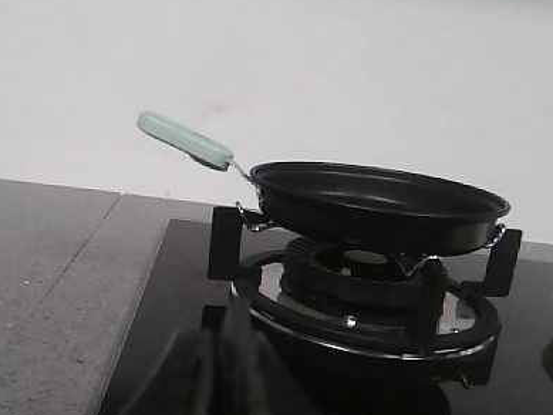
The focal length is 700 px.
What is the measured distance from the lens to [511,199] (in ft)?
2.510

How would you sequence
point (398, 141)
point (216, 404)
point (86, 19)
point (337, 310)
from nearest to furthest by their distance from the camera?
point (216, 404) < point (337, 310) < point (86, 19) < point (398, 141)

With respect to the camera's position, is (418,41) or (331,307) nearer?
(331,307)

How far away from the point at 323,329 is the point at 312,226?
0.060 m

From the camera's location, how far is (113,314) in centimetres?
42.3

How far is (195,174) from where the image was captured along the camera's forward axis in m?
0.741

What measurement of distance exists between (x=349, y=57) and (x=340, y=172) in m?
0.220

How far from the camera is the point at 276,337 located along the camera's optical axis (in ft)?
1.345

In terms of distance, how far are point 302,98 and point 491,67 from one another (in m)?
0.191

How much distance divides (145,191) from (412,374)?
1.398 ft

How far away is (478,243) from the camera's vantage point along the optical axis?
0.415 meters

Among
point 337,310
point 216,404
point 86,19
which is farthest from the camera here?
point 86,19

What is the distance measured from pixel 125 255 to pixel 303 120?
0.274 m

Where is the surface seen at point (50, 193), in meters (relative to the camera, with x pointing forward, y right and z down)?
(0.687, -0.227, -0.014)

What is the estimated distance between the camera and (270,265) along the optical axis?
506 millimetres

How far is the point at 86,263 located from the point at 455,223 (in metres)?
0.265

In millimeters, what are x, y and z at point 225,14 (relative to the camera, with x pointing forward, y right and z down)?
(698, -51, -192)

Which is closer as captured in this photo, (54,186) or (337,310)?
(337,310)

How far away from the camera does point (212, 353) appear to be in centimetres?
10.6

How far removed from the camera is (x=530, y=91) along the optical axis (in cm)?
73.4

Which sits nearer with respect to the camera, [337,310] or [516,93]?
[337,310]

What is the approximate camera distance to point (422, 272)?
40.2 cm

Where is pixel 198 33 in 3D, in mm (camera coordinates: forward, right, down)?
(701, -79, -175)
